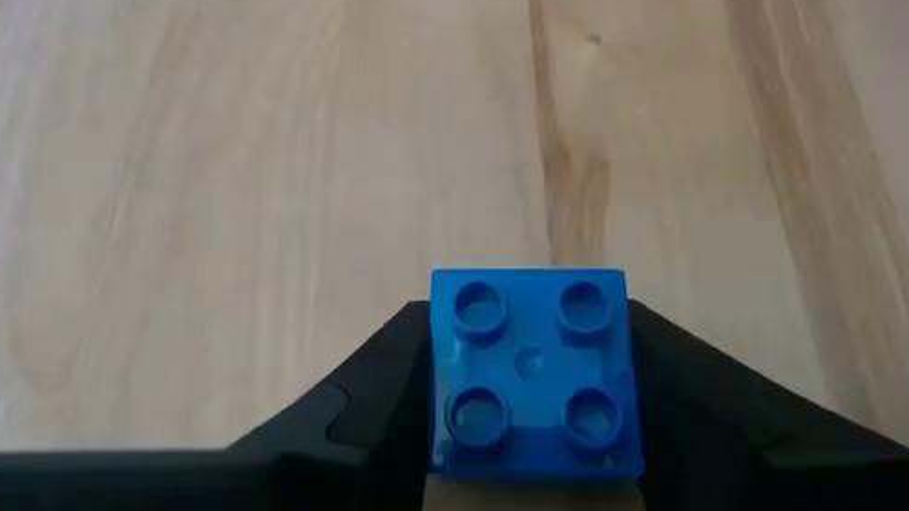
The small blue studded plastic brick at <535, 411> — how wide is it in reality? Give it in inches. -> 1.1 in
Need depth of the small blue studded plastic brick at <535, 411> from the camera. Give it in inches. -> 3.4 in
